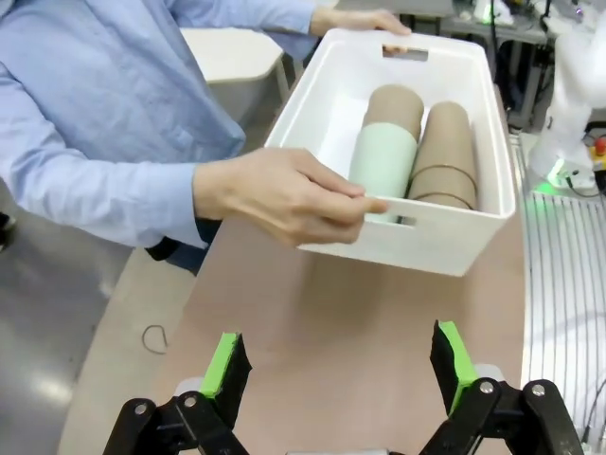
What depth would a depth sensor at the camera report for the green cup in centimeters? Digits only. Answer: 38.5
Tell me which of the spot at pixel (x=118, y=82) and the basket at pixel (x=444, y=241) sits nearer to the lens. Answer: basket at pixel (x=444, y=241)
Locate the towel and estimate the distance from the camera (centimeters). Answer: Not found.
